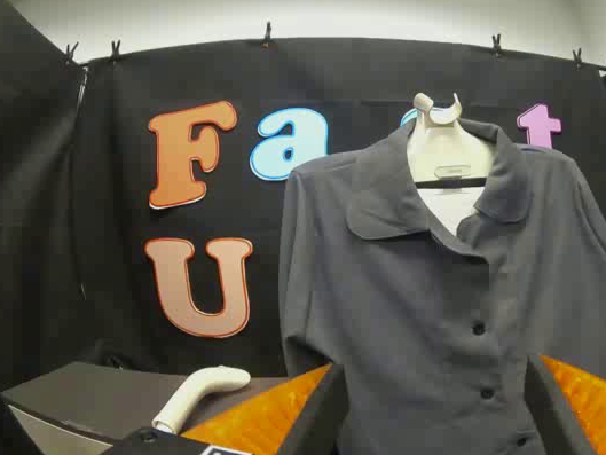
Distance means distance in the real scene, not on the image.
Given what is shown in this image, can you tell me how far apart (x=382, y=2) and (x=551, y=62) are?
0.832 meters

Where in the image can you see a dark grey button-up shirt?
[437, 291]

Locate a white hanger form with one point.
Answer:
(446,148)

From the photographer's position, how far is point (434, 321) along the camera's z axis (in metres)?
0.393

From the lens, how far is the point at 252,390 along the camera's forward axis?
628 mm

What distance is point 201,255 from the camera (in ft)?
3.541

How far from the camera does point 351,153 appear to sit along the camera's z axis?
48.7 centimetres

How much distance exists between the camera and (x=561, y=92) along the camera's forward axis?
107.4cm

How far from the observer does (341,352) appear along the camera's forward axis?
0.389 metres

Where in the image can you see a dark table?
(76, 406)

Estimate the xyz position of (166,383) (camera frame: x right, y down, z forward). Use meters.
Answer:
(-0.288, 0.329, 0.632)

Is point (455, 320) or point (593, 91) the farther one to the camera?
point (593, 91)

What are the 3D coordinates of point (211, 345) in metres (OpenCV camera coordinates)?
(-0.298, 0.393, 1.060)

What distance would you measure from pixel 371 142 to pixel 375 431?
92.1 centimetres

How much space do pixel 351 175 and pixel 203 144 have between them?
774mm

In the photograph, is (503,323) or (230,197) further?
(230,197)

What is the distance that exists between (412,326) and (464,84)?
1.069 m

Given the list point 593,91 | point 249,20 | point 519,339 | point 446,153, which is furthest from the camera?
point 249,20

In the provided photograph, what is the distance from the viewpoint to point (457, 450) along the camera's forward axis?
35.2cm

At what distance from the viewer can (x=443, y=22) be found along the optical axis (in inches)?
55.27
